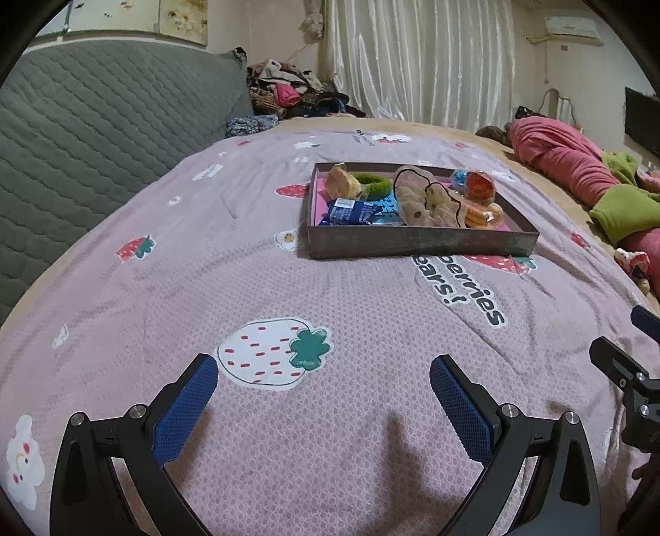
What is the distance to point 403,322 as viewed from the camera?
185 millimetres

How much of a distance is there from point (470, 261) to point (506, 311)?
0.277ft

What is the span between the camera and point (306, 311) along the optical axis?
0.640ft

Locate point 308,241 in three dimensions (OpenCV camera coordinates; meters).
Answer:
(-0.019, -0.044, 0.274)

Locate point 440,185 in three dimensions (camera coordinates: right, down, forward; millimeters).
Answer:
(140, -119, 273)

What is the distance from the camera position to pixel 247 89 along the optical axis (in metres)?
1.300

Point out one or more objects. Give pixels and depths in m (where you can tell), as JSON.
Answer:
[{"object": "beige net bag", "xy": [429, 202]}, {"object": "wrapped red ball", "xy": [478, 184], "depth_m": 0.296}, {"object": "blue tissue pack", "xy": [348, 211], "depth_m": 0.275}, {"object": "pink strawberry blanket", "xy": [288, 297], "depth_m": 0.207}, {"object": "shallow dark tray", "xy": [416, 244], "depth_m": 0.256}, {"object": "grey quilted headboard", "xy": [102, 120]}]

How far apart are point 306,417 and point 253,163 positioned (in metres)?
0.525

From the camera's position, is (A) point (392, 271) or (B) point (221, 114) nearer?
(A) point (392, 271)

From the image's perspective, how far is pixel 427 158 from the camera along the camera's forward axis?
51.9cm

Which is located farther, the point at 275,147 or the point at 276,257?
the point at 275,147

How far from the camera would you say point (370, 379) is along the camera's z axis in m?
0.149

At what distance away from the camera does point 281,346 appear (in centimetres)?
16.8

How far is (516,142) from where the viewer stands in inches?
27.14

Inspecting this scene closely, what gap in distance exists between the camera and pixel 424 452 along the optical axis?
10.8 cm

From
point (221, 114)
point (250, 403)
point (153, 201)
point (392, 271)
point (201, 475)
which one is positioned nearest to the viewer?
point (201, 475)

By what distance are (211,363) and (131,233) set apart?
0.320 metres

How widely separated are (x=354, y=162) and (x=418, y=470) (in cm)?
43.7
